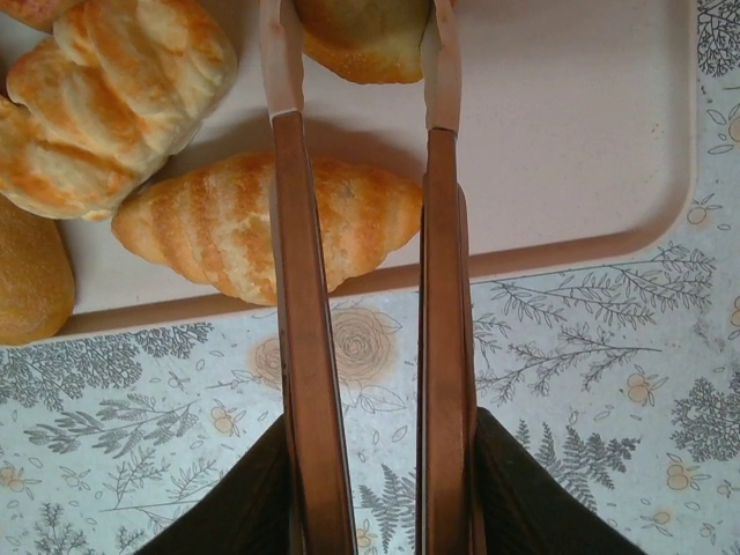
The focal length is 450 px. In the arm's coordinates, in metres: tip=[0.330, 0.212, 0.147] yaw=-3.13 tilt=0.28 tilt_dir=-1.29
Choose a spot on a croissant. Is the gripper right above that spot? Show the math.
Croissant: at (260, 226)
Spot straight below the gripper: (381, 432)
Offset right in the image ~ -0.052 m
Offset up in the image ~ 0.038 m
Image right, in the arm's axes = (cos(yaw), sin(yaw)) = (cos(-3.13), sin(-3.13)) = (-1.000, -0.012)
Image up, in the arm's axes = (-sin(yaw), cos(yaw)) = (0.012, -1.000)
Move = offset right * image right + offset up * image up = -0.052 * (-1.000, -0.012) + 0.038 * (0.012, -1.000) = (0.052, -0.037) m
Target = tip + move = (0.330, 0.212) + (0.052, -0.037) = (0.382, 0.175) m
Length of the move = sqrt(0.052**2 + (-0.037)**2) = 0.064 m
Lined up (within 0.02 m)? 0.064 >= 0.02, so no
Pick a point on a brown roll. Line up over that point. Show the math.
Brown roll: at (359, 41)
Spot straight below the gripper: (381, 432)
Offset right in the image ~ -0.007 m
Offset up in the image ~ 0.091 m
Image right, in the arm's axes = (cos(yaw), sin(yaw)) = (cos(-3.13), sin(-3.13)) = (-1.000, -0.012)
Image up, in the arm's axes = (-sin(yaw), cos(yaw)) = (0.012, -1.000)
Move = offset right * image right + offset up * image up = -0.007 * (-1.000, -0.012) + 0.091 * (0.012, -1.000) = (0.008, -0.091) m
Target = tip + move = (0.330, 0.212) + (0.008, -0.091) = (0.338, 0.121) m
Length of the move = sqrt(0.008**2 + (-0.091)**2) = 0.091 m
Lined up to begin with (within 0.02 m)? 0.091 >= 0.02, so no
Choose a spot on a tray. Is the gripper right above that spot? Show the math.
Tray: at (578, 139)
Spot straight below the gripper: (381, 432)
Offset right in the image ~ 0.084 m
Offset up in the image ~ 0.072 m
Image right, in the arm's axes = (cos(yaw), sin(yaw)) = (cos(-3.13), sin(-3.13)) = (-1.000, -0.012)
Image up, in the arm's axes = (-sin(yaw), cos(yaw)) = (0.012, -1.000)
Move = offset right * image right + offset up * image up = 0.084 * (-1.000, -0.012) + 0.072 * (0.012, -1.000) = (-0.083, -0.073) m
Target = tip + move = (0.330, 0.212) + (-0.083, -0.073) = (0.247, 0.139) m
Length of the move = sqrt((-0.083)**2 + (-0.073)**2) = 0.111 m
Lined up (within 0.02 m)? 0.111 >= 0.02, so no
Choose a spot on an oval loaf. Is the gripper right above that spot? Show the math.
Oval loaf: at (29, 278)
Spot straight below the gripper: (381, 432)
Offset right in the image ~ -0.165 m
Offset up in the image ~ 0.016 m
Image right, in the arm's axes = (cos(yaw), sin(yaw)) = (cos(-3.13), sin(-3.13)) = (-1.000, -0.012)
Image up, in the arm's axes = (-sin(yaw), cos(yaw)) = (0.012, -1.000)
Move = offset right * image right + offset up * image up = -0.165 * (-1.000, -0.012) + 0.016 * (0.012, -1.000) = (0.165, -0.014) m
Target = tip + move = (0.330, 0.212) + (0.165, -0.014) = (0.495, 0.198) m
Length of the move = sqrt(0.165**2 + (-0.014)**2) = 0.166 m
Lined up (within 0.02 m)? 0.166 >= 0.02, so no
